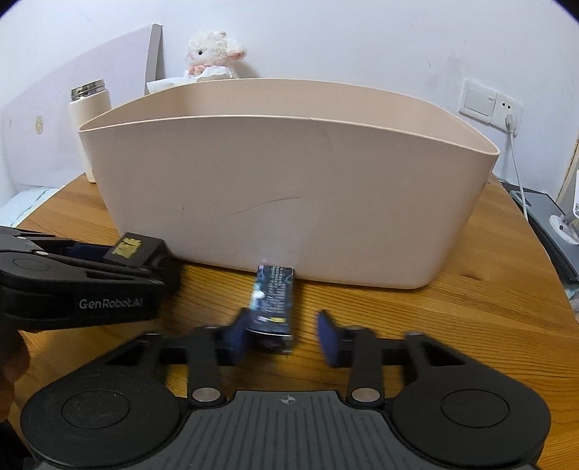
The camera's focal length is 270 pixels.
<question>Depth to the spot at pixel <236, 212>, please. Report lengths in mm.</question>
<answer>about 151 mm</answer>
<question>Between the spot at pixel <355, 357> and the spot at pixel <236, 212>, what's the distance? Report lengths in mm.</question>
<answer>about 106 mm</answer>
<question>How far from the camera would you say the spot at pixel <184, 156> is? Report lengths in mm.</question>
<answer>about 128 mm</answer>
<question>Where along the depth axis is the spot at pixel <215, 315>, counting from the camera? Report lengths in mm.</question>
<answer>about 173 mm</answer>
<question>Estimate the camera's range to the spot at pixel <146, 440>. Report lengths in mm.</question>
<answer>about 38 mm</answer>
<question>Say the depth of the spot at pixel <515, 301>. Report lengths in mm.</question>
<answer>about 181 mm</answer>
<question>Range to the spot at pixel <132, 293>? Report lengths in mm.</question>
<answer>about 107 mm</answer>
